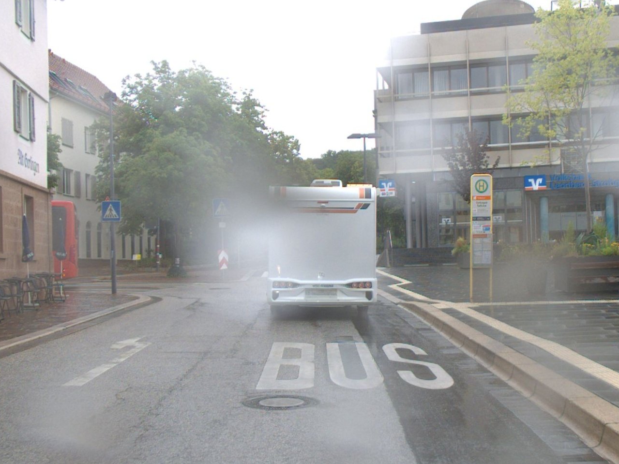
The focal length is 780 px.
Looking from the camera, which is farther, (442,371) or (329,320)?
(329,320)

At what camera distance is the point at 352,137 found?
112ft

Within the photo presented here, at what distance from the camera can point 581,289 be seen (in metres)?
19.2

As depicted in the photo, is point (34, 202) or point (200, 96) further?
point (200, 96)

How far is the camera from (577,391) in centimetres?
728

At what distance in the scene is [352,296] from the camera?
51.2ft

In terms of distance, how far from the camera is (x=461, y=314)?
1487 centimetres

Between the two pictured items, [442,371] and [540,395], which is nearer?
[540,395]

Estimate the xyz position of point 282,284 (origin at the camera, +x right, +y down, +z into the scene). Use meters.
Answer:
(-0.52, 0.98, 15.35)

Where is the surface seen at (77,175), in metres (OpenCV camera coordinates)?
(-15.14, -3.53, 52.18)

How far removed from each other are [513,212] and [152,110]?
22124mm

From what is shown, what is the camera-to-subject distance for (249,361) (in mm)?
10475

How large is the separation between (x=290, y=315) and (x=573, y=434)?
30.2ft

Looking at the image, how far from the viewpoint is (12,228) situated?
19.2m

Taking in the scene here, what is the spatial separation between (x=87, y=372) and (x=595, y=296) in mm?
13555

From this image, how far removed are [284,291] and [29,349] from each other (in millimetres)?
5277

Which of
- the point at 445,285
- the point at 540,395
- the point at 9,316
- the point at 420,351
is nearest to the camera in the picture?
the point at 540,395

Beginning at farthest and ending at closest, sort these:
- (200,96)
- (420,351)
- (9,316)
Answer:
(200,96) → (9,316) → (420,351)

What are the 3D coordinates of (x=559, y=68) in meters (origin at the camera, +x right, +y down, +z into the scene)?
(6.06, -3.79, 18.73)

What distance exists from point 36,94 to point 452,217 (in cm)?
2967

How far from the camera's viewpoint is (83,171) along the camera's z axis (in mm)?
53252

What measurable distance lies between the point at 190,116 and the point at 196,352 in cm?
3901

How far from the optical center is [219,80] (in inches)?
2226
